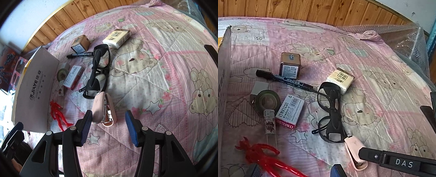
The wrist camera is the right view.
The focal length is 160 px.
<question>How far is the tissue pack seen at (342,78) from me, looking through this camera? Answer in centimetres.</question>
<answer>It's about 41.0 cm away.</answer>
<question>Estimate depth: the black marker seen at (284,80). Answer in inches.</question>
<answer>Depth: 14.1 in.</answer>
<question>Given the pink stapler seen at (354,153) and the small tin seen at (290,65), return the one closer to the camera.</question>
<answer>The pink stapler is closer.</answer>
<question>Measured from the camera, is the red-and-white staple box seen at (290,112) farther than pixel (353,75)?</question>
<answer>No.</answer>
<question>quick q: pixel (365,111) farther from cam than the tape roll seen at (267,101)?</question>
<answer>Yes.</answer>
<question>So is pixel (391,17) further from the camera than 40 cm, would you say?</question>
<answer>Yes.</answer>
